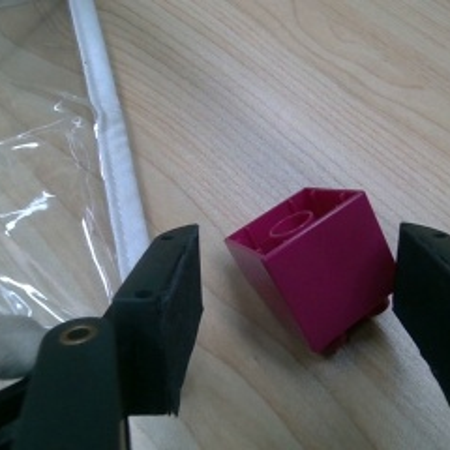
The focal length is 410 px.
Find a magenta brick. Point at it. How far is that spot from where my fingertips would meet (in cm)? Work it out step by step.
Where the fingertips would meet: pixel (296, 248), depth ≈ 11.2 cm
Magenta brick: pixel (317, 272), depth ≈ 10.2 cm
Ahead = object depth - fingertip depth = 10.2 - 11.2 = -1.0 cm
Right of the fingertips ≈ 0.5 cm
Down from the fingertips ≈ 0.5 cm
Total distance = √(ahead² + right² + down²) = √((-1.0)² + 0.5² + 0.5²) = 1.2 cm
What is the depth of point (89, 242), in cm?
13.1
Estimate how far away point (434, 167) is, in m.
0.141
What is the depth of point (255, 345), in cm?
11.4
